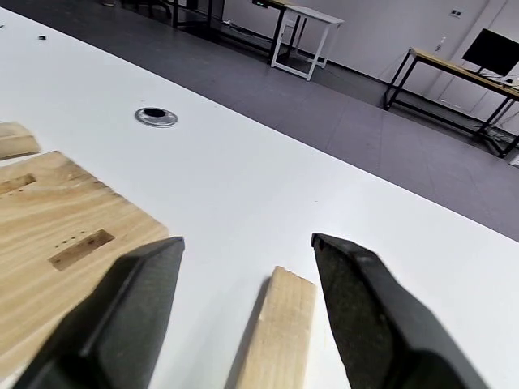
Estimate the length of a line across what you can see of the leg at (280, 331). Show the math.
Real size: about 3.6 cm
Endpoints: (254, 327), (311, 336)
Apparent size = sqrt((311 - 254)^2 + (336 - 327)^2) = 58 px
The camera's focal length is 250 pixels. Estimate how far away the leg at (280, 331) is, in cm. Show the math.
Distance from the camera = focal length * real size / apparent size = 250 * 3.6 / 58 = 15.5 cm
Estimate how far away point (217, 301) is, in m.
0.185
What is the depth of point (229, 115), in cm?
40.2
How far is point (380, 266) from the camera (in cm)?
6.7
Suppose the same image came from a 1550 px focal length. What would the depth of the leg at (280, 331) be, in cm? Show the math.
Distance from the camera = focal length * real size / apparent size = 1550 * 3.6 / 58 = 96.2 cm
